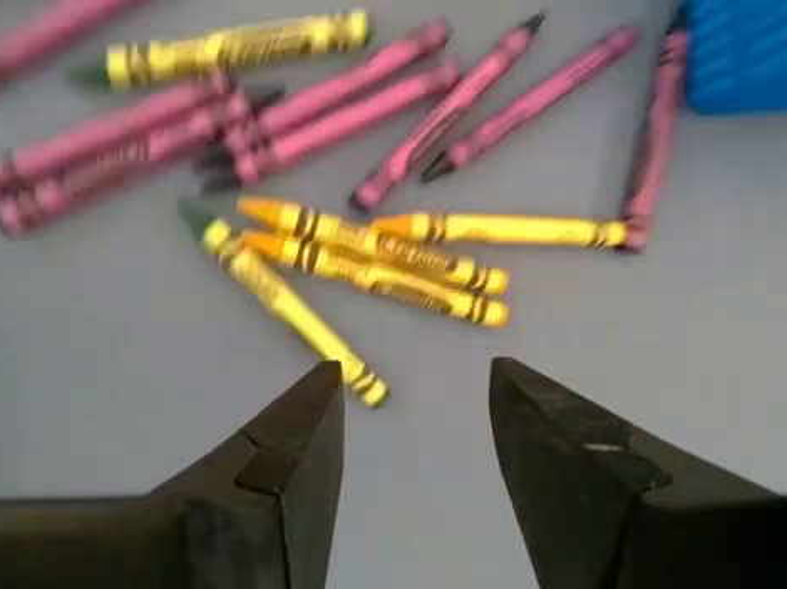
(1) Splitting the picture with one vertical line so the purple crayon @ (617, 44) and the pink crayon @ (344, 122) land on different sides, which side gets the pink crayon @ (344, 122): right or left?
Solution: Left.
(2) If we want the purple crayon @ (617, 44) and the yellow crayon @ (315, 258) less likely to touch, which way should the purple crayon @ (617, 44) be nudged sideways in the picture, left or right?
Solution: Right.
